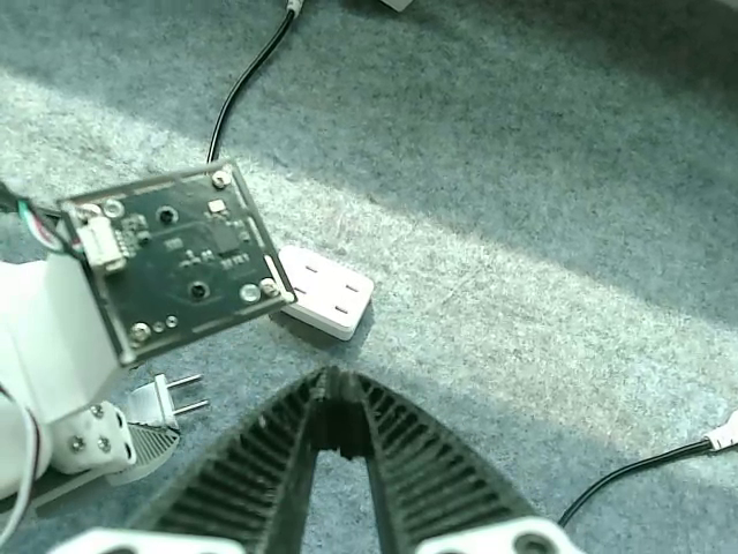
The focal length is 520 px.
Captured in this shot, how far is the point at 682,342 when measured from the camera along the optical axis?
0.963ft

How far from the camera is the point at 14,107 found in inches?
10.16

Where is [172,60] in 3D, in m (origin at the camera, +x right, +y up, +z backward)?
(-0.115, 0.119, -0.285)

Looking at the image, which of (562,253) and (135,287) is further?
(562,253)

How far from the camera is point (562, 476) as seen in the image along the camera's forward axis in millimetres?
257

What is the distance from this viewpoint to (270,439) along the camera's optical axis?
10.2 cm

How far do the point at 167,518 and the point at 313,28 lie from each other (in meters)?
0.296

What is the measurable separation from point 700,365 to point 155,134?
320 millimetres

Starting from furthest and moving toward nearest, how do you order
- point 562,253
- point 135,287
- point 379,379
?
point 562,253 → point 379,379 → point 135,287

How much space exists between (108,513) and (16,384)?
0.375 ft

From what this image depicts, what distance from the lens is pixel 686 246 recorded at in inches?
12.37

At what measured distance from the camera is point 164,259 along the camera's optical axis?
0.389ft

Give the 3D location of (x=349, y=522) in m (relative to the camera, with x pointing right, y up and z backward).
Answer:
(-0.014, -0.108, -0.231)

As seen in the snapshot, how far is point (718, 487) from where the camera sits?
272 millimetres

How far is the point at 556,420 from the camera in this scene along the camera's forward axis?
265 millimetres

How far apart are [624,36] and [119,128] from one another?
32.7 centimetres

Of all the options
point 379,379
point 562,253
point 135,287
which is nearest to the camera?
point 135,287

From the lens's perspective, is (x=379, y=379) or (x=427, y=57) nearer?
(x=379, y=379)

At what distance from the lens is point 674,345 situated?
292mm

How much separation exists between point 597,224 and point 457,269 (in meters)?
0.094

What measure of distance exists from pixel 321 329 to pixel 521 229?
130mm

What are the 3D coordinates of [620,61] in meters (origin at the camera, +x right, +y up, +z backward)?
(0.161, 0.146, -0.351)

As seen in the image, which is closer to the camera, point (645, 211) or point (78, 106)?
point (78, 106)
